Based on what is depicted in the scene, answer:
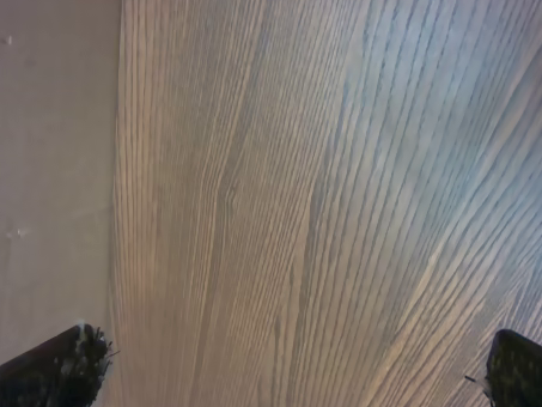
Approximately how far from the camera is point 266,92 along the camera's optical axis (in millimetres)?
360

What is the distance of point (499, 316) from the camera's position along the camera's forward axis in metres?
0.314

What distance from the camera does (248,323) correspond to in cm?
46.0

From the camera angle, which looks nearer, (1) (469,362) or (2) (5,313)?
(1) (469,362)

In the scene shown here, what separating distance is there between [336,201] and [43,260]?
0.346 meters

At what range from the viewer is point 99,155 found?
1.557ft

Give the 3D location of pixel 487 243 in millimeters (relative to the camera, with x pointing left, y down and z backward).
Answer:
(-176, 33, -302)

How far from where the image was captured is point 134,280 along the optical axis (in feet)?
1.772

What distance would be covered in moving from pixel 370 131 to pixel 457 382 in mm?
249

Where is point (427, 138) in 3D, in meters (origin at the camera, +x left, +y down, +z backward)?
(-0.126, -0.052, -0.302)

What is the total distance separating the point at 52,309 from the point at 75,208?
0.137m

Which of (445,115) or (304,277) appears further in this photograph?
(304,277)

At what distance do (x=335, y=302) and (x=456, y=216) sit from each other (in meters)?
0.150

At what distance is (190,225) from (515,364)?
404 millimetres

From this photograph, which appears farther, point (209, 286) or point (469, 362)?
point (209, 286)

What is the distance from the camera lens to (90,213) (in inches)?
19.59

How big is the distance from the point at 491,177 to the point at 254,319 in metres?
0.295

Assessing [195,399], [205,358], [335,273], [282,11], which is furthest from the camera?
[195,399]

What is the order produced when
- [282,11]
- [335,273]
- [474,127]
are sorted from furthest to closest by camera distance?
[335,273] > [282,11] > [474,127]

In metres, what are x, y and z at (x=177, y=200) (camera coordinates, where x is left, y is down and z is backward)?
(0.106, -0.003, -0.456)

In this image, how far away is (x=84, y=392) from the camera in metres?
0.089

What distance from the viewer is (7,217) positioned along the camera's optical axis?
1.341 ft

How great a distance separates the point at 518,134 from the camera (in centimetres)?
26.9
